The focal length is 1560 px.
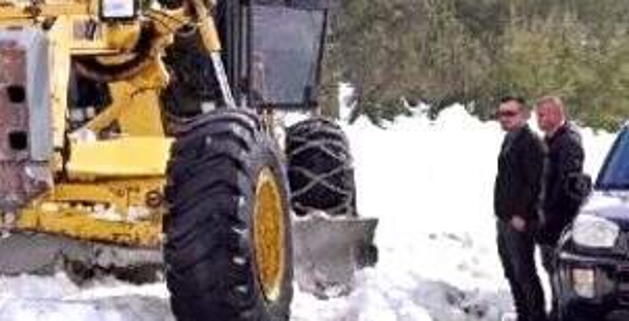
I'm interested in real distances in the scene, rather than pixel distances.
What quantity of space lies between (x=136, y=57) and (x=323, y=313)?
1.91 metres

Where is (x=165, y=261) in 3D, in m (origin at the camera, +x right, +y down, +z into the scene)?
(-0.71, 0.48, 7.46)

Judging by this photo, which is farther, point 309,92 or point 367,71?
point 367,71

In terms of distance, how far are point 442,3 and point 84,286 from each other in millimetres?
31849

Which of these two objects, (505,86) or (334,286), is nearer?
(334,286)

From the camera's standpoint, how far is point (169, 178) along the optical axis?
760 cm

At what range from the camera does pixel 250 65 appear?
1088cm

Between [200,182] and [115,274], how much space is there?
1.63 meters

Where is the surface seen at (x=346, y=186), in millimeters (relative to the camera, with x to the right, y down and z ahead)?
(241, 194, 11614)

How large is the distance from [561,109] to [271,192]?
10.9ft

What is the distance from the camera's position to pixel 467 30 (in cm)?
4646

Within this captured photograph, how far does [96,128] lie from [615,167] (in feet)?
11.9

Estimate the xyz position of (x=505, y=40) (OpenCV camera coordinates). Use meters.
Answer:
(5.34, -3.35, 43.39)

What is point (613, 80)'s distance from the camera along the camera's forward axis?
44.2m

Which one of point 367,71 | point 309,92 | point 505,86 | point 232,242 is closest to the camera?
point 232,242

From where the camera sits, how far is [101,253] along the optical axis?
881 cm

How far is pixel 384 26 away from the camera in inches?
1269

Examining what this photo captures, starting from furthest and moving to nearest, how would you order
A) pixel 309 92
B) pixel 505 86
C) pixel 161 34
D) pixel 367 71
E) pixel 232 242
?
pixel 505 86
pixel 367 71
pixel 309 92
pixel 161 34
pixel 232 242

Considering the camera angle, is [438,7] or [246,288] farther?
[438,7]

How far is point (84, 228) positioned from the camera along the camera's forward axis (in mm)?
7849

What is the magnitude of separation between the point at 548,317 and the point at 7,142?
4.16m

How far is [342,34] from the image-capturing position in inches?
1262

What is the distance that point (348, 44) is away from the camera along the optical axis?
3218 centimetres
